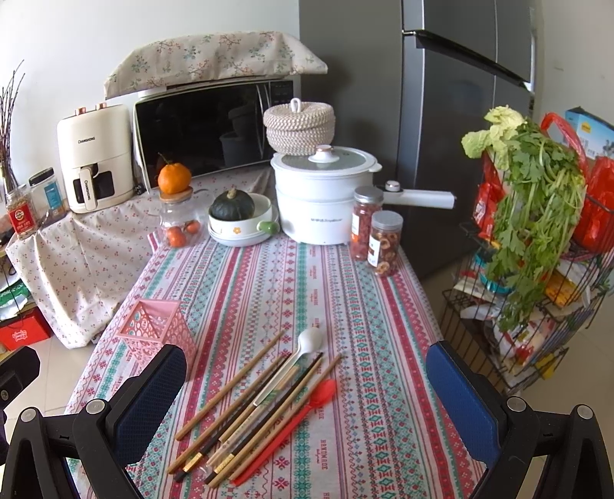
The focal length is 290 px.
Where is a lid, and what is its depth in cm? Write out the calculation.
Position in the image: (384, 220)
Edge pixels: (371, 219), (403, 221)
Apparent size = √((403 - 371)² + (221 - 219)²) = 32 px
True size ≈ 6.0 cm
Depth = focal length × true size / apparent size = 290 × 6.0 / 32 = 54.4 cm
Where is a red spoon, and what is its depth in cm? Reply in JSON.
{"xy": [325, 390], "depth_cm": 34.5}
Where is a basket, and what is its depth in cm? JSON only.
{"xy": [297, 127], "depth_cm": 57.3}
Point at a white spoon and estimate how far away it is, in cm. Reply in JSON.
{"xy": [310, 340], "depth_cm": 40.9}
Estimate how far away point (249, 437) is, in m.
0.293
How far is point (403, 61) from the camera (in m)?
0.574
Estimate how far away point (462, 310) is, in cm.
57.0
